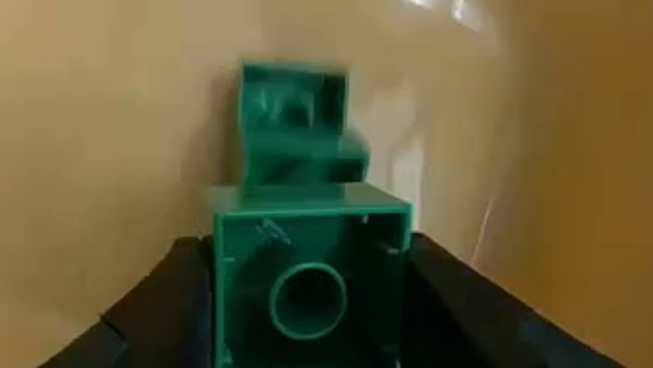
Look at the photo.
At what distance from the camera does the surface at 130,92 appear?
Answer:
Approx. 19.4 cm.
Distance of the surface at 638,151 from the lens?
Answer:
Approx. 19.2 cm.
Q: distance between the surface at 650,38 and the surface at 312,130?
Answer:
Approx. 10.1 cm.
i need the depth for the surface at 650,38
Answer:
Approx. 19.5 cm.
